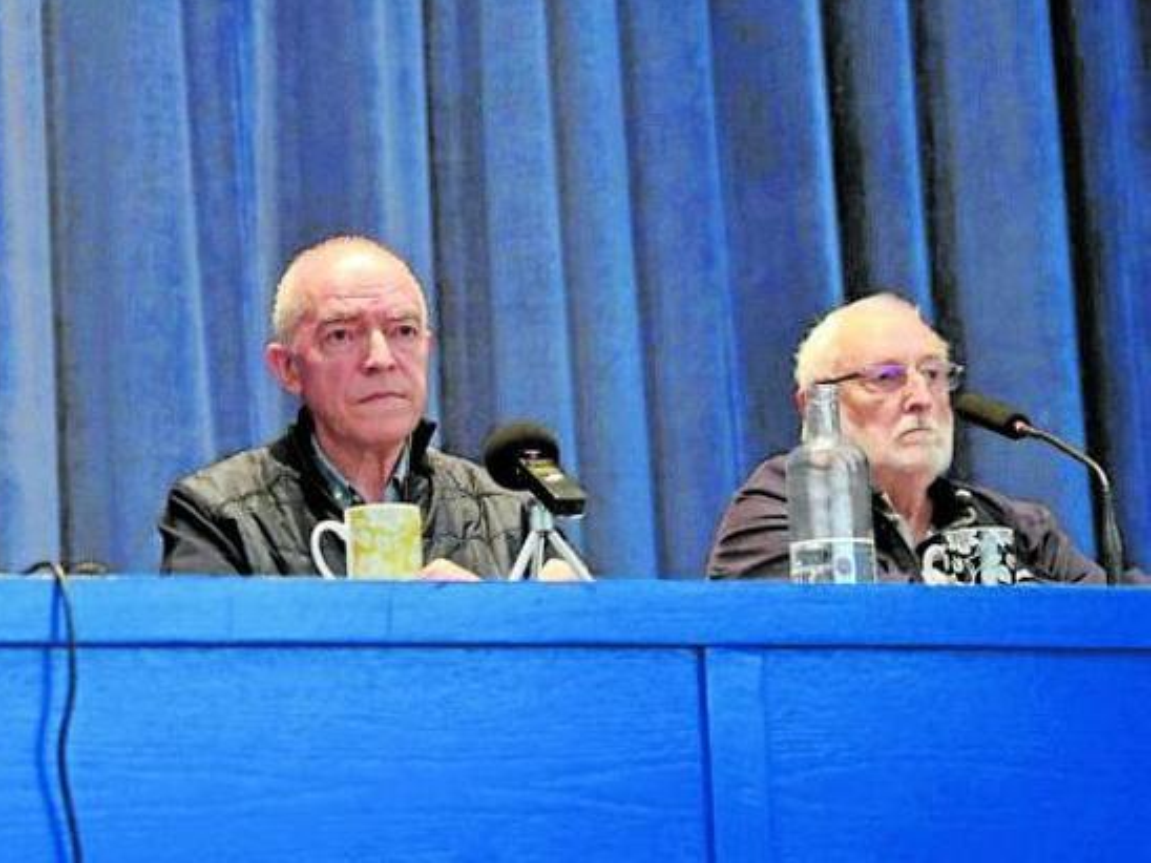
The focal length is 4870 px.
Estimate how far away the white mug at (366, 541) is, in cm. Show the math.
Edge pixels: (309, 541), (422, 541)
Real size across the line of sight ≈ 10.2 cm
Apparent size = 422 - 309 = 113 px
Distance from the camera = focal length × real size / apparent size = 4870 × 10.2 / 113 = 439.6 cm
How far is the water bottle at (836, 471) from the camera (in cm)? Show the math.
Edge pixels: (827, 384), (834, 583)
Real size across the line of sight ≈ 19.7 cm
Apparent size = √((834 - 827)² + (583 - 384)²) = 199 px
Distance from the camera = focal length × real size / apparent size = 4870 × 19.7 / 199 = 482.1 cm
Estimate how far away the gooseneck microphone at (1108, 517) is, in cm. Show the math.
Edge pixels: (958, 389), (1126, 574)
Real size across the line of sight ≈ 27.5 cm
Apparent size = √((1126 - 958)² + (574 - 389)²) = 250 px
Distance from the camera = focal length × real size / apparent size = 4870 × 27.5 / 250 = 535.7 cm
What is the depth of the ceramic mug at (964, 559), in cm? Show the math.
Edge pixels: (919, 553), (1018, 553)
Real size across the line of sight ≈ 9.9 cm
Apparent size = 1018 - 919 = 99 px
Distance from the camera = focal length × real size / apparent size = 4870 × 9.9 / 99 = 487.0 cm
